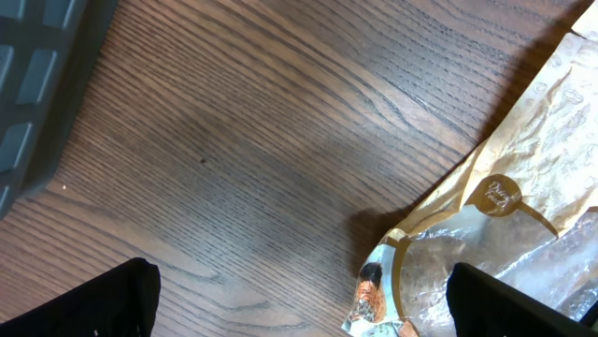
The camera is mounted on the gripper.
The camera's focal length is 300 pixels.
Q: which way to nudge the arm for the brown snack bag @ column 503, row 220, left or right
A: Right, as far as I can tell.
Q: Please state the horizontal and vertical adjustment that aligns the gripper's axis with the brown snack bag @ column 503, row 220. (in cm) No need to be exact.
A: It's 11 cm right and 2 cm down.
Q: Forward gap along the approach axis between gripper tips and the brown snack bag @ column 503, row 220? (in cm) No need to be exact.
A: Approx. 6 cm.
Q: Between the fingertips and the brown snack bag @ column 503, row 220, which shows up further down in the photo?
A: The fingertips are further down in the photo.
